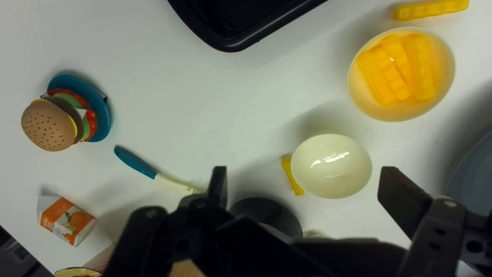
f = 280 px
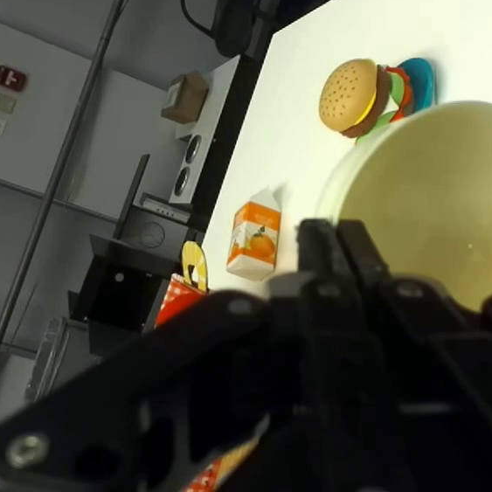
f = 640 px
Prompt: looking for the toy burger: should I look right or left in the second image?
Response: right

